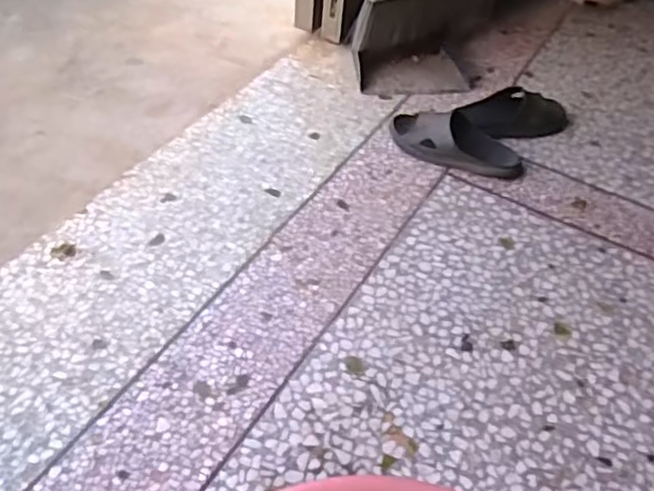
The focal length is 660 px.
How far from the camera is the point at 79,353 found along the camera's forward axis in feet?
3.17

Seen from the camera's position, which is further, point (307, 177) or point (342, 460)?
point (307, 177)

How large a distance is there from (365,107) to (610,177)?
54.3 centimetres

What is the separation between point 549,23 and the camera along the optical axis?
186.8 centimetres

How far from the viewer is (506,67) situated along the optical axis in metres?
1.67

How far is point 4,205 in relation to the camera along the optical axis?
1.20 meters

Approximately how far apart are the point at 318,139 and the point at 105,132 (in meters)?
0.44

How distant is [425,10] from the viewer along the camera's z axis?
161.0cm

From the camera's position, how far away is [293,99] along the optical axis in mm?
1484

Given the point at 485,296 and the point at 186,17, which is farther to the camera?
the point at 186,17

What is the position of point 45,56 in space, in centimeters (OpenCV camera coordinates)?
(-68.8, -46.1, 161.7)

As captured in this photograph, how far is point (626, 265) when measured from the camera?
1191 mm

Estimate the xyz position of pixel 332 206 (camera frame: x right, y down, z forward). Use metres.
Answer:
(0.011, -0.073, 1.244)

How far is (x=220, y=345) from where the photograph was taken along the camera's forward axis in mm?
988

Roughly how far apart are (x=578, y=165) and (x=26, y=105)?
121.2 cm

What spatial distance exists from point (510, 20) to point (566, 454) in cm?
134.6

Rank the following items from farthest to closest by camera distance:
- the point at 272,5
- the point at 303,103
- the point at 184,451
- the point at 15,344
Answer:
the point at 272,5 → the point at 303,103 → the point at 15,344 → the point at 184,451

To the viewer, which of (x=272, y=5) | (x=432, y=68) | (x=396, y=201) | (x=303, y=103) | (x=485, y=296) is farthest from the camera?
(x=272, y=5)

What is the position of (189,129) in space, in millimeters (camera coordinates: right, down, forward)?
(-282, -239, 1363)

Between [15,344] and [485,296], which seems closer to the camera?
[15,344]

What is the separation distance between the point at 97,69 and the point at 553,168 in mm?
1065

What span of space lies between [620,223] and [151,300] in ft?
2.91

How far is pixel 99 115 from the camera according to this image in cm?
141.3
